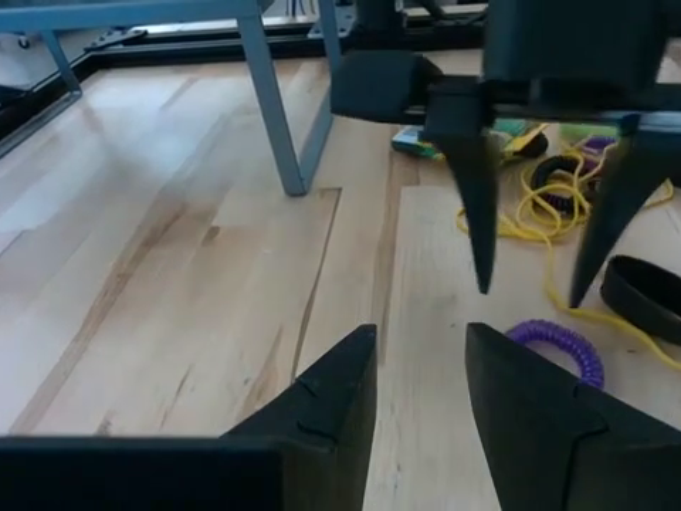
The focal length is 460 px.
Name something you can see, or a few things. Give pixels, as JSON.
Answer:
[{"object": "black oval band", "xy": [657, 298]}]

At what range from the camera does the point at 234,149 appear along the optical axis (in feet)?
1.329

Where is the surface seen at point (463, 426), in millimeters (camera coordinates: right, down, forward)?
(53, 73, 192)

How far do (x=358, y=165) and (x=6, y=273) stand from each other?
9.83 inches

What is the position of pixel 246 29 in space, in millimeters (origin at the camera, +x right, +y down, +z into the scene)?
(-52, -126, 261)

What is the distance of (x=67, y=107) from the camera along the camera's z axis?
52.6 centimetres

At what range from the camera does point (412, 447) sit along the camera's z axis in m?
0.189

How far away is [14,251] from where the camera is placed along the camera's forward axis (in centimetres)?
33.4

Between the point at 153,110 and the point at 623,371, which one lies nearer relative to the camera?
the point at 623,371

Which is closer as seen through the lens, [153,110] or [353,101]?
[353,101]

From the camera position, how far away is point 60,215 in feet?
1.192

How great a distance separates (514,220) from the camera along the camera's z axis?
28.5 cm

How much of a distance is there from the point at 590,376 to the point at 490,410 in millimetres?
140

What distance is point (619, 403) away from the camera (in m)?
0.064

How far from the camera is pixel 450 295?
24.8 cm

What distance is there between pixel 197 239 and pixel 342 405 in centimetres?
27.1

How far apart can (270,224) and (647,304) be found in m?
0.229

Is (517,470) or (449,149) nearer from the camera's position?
(517,470)
